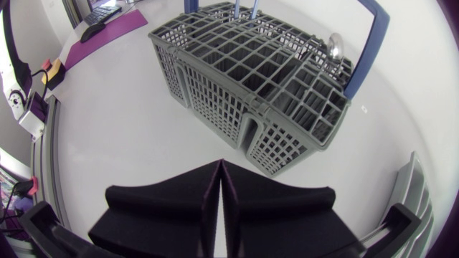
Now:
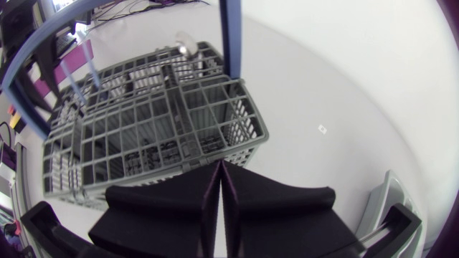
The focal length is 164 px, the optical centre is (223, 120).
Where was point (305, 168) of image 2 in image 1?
[355, 136]
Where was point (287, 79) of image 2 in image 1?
hidden
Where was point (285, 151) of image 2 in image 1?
hidden
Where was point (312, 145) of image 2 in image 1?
[358, 119]
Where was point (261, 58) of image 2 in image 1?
hidden
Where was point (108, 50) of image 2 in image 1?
[165, 18]
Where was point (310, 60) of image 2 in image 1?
[351, 55]
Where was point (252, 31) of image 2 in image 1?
[302, 22]
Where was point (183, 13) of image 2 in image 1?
out of view
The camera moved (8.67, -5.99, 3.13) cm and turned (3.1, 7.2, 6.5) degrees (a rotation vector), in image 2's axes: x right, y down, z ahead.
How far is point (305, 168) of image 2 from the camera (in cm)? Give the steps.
In image 1: (355, 136)
Lens distortion: too large to triangulate
Depth by eye ≈ 22.6 cm
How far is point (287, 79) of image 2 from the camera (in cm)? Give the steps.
In image 1: hidden, so can't triangulate
Depth by eye ≈ 34.3 cm
